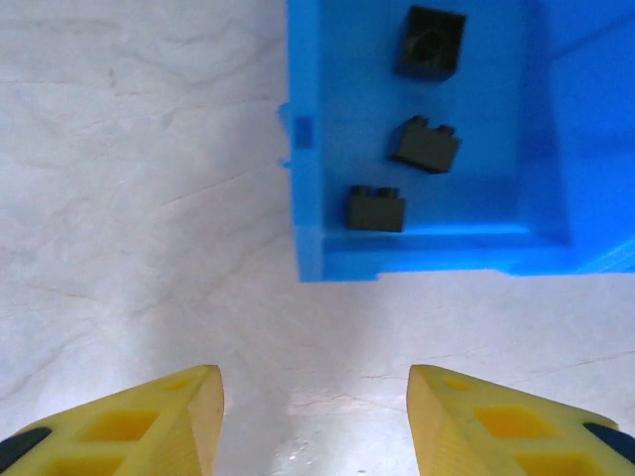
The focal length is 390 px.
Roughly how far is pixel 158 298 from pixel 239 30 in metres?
0.176

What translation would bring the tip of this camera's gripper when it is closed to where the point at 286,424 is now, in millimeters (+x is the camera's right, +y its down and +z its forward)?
(-18, 92, 174)

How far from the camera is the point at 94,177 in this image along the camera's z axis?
0.796 ft

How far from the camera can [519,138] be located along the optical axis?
0.793 ft

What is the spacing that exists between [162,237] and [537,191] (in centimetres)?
23.1

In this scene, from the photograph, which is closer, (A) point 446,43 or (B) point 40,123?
(A) point 446,43

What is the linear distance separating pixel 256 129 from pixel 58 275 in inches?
6.28

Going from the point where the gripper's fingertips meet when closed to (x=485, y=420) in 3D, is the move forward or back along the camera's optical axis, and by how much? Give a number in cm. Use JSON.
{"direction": "back", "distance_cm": 2.3}

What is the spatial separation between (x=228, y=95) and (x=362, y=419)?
231 mm

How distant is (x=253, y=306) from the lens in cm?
25.5

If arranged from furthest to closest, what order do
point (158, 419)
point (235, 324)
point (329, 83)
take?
point (235, 324) > point (329, 83) > point (158, 419)

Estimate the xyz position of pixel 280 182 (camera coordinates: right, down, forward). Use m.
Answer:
(-0.020, -0.035, 0.245)

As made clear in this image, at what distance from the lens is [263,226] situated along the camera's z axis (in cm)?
24.9

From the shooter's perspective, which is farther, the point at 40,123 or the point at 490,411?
the point at 40,123

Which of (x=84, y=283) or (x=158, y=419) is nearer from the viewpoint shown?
(x=158, y=419)

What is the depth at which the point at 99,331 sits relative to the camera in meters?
0.256

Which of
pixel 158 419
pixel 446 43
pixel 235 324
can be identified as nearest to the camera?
pixel 158 419

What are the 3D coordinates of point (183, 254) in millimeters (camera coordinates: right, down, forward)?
(-83, 10, 250)

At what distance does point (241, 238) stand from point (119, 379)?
12.8cm

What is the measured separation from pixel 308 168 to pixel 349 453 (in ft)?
0.730

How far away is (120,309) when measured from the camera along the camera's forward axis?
0.254 meters

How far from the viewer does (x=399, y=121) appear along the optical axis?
0.239 meters

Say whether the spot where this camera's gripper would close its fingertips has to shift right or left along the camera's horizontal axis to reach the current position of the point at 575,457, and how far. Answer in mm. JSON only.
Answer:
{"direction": "right", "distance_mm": 38}

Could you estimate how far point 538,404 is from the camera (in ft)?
0.228

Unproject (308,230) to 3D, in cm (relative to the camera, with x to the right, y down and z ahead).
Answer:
(-0.1, -0.3, 14.2)

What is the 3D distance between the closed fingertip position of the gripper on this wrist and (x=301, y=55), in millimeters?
105

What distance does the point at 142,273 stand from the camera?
9.88 inches
